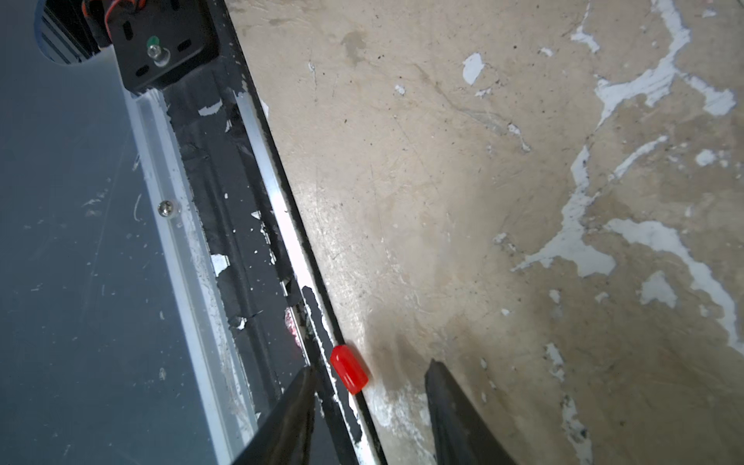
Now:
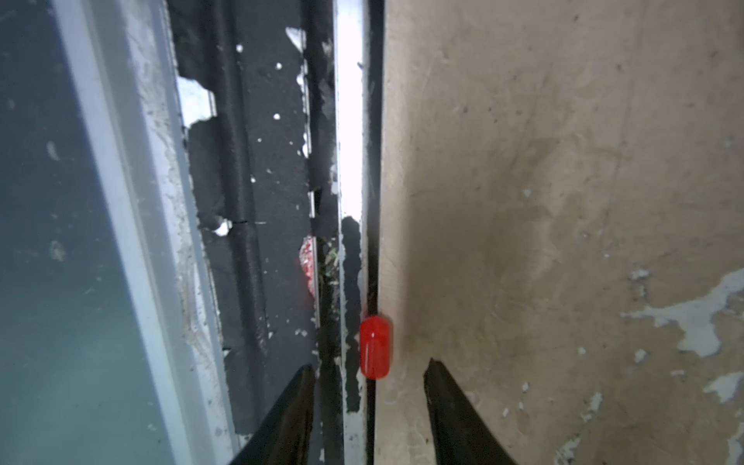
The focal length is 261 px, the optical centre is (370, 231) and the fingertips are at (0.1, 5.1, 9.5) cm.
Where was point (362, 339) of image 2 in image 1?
[334, 364]
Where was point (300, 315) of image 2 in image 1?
[297, 366]
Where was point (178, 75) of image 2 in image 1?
[211, 254]
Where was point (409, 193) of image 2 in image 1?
[332, 257]
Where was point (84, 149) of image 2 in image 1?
[174, 307]
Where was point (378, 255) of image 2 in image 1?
[330, 303]
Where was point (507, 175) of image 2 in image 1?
[378, 222]
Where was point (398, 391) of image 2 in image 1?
[387, 408]
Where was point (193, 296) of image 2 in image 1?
[231, 375]
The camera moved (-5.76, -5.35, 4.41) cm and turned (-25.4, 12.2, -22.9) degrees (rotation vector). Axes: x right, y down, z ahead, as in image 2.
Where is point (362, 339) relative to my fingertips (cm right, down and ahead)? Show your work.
Match in image 1: (334, 364)
Lens distortion: small
Without the rotation = (334, 364) rotated by (25.4, -12.2, 22.9) degrees = (256, 211)
Parallax in y = 211 - 339 = -128 px
Pixels from centre = 211 - 231 = -20 px
Depth = (focal length * move down - pixels from centre * move ahead) / parallax = (261 * (-5.35) - (-20) * 4.41) / (-128) = (-1396.35 - (-88.2)) / (-128) = -1308.15 / (-128) = 10.2 cm
Right of the camera ≈ -0.3 cm
Down from the camera ≈ 3.9 cm
Offset = (right, down, depth) - fingertips = (-0.3, 3.9, 10.2) - (0.1, 5.1, 9.5) = (-0.4, -1.2, 0.7) cm
Is that point where the fingertips would close? maybe
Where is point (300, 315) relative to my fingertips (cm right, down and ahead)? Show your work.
Match in image 1: (297, 366)
Lens distortion: small
Without the rotation = (297, 366) rotated by (25.4, -12.2, 22.9) degrees = (218, 200)
Parallax in y = 200 - 315 = -115 px
Pixels from centre = 200 - 231 = -31 px
Depth = (focal length * move down - pixels from centre * move ahead) / parallax = (261 * (-5.35) - (-31) * 4.41) / (-115) = (-1396.35 - (-136.71)) / (-115) = -1259.64 / (-115) = 11.0 cm
Right of the camera ≈ -2.9 cm
Down from the camera ≈ 3.3 cm
Offset = (right, down, depth) - fingertips = (-2.9, 3.3, 11.0) - (0.1, 5.1, 9.5) = (-3.0, -1.8, 1.5) cm
Is that point where the fingertips would close? no
